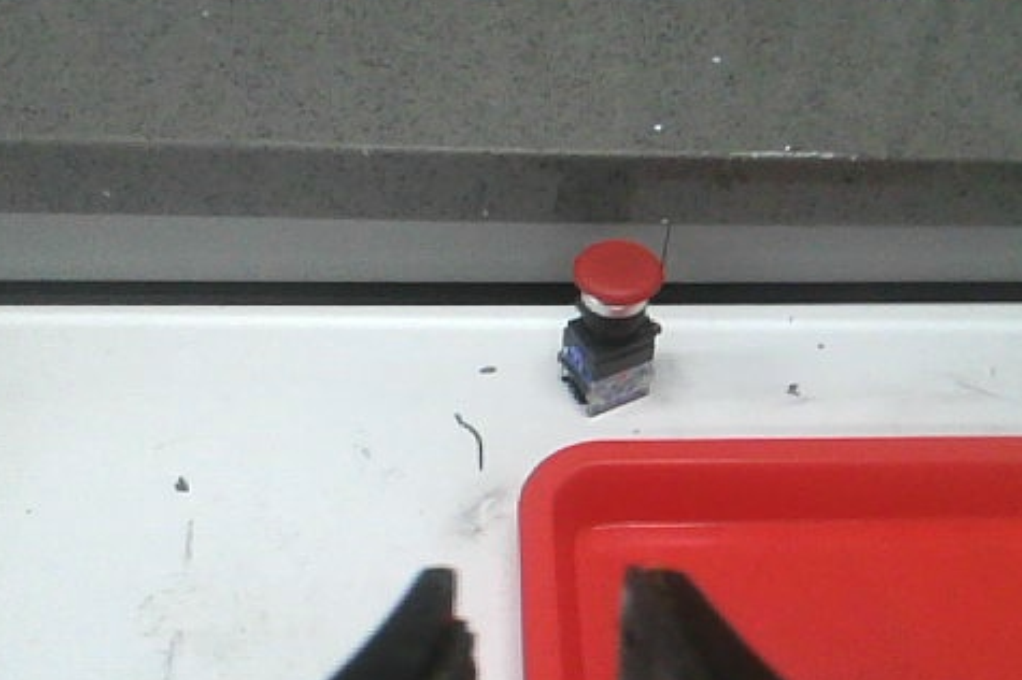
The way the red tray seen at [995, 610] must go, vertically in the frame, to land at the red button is up.
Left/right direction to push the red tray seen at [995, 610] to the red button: left.
